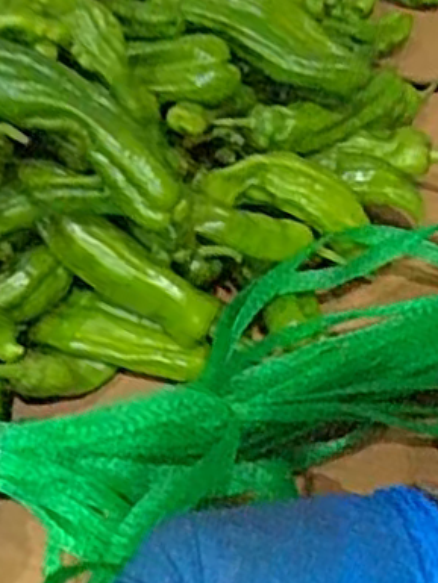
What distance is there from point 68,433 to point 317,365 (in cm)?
14.0

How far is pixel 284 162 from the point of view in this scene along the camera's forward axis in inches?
21.78

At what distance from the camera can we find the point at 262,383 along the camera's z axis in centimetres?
48.7

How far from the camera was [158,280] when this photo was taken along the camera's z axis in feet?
1.663

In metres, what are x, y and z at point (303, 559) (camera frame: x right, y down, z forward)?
(0.022, 0.071, 0.232)

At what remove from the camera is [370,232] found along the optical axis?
563mm

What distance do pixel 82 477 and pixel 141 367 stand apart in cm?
11.2

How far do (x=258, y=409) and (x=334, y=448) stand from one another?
6.0cm

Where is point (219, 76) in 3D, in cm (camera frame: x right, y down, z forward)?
(0.1, -13.3, 55.3)

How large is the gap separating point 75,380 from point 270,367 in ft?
0.383

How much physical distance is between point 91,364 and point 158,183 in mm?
147

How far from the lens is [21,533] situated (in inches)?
19.05

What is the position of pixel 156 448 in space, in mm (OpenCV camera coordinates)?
(-31, 81, 456)

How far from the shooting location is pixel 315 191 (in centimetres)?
56.0

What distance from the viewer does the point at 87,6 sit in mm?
513

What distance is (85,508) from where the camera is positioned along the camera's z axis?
43.3 cm

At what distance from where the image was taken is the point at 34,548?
47.6 cm
